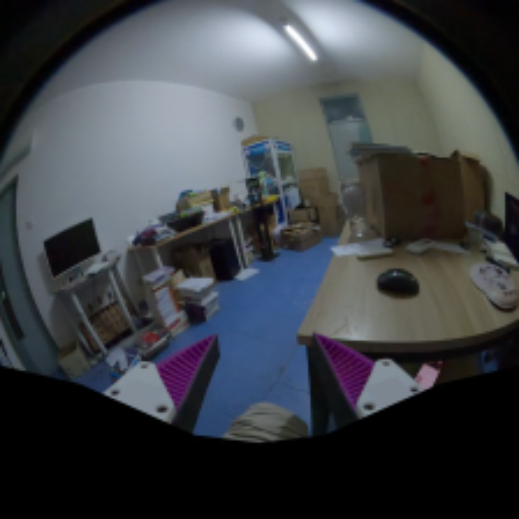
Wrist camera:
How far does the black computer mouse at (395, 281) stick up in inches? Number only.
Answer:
1.2
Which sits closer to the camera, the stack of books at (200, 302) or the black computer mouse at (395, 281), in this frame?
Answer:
black computer mouse
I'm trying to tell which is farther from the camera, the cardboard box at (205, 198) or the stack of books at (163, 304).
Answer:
cardboard box
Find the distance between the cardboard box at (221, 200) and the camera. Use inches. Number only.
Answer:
102.5
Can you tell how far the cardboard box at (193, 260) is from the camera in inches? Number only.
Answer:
84.7
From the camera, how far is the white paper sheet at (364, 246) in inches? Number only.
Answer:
23.9
